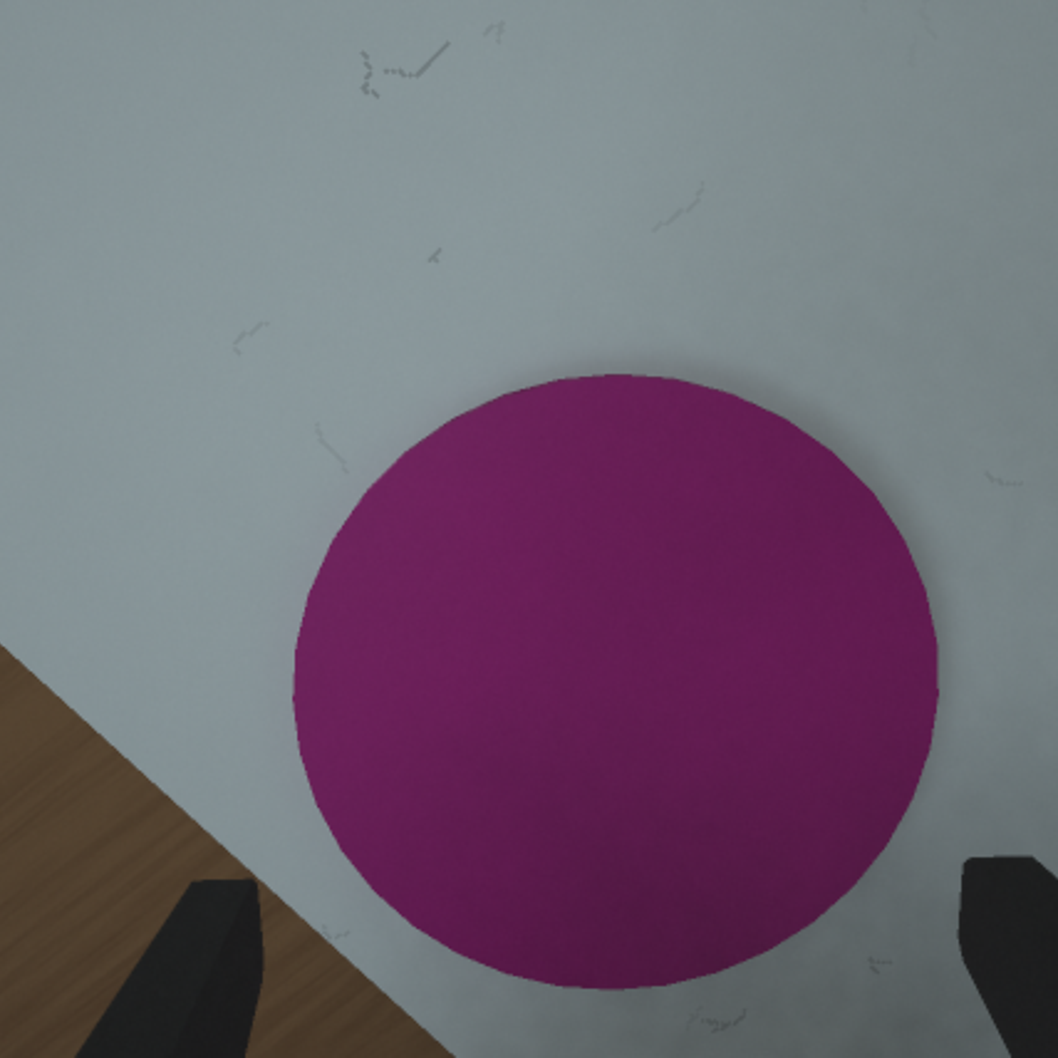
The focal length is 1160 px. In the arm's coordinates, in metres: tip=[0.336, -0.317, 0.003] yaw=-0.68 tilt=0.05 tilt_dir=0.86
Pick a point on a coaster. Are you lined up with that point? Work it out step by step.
Coaster: at (615, 682)
Where the gripper would land: (569, 685)
Error right in the picture: about 0.007 m
Error up in the picture: about -0.001 m
Picture right, in the arm's axes = (cos(yaw), sin(yaw)) = (cos(-0.68), sin(-0.68)) = (0.778, -0.629)
Picture up, in the arm's axes = (-sin(yaw), cos(yaw)) = (0.629, 0.778)
Move = error right * picture right + error up * picture up = 0.007 * (0.778, -0.629) + (-0.001) * (0.629, 0.778) = (0.005, -0.005) m
Goal = tip + move = (0.336, -0.317) + (0.005, -0.005) = (0.341, -0.322) m
Length of the move = sqrt(0.005^2 + (-0.005)^2) = 0.007 m
Lined up (within 0.02 m)? 0.007 < 0.02, so yes
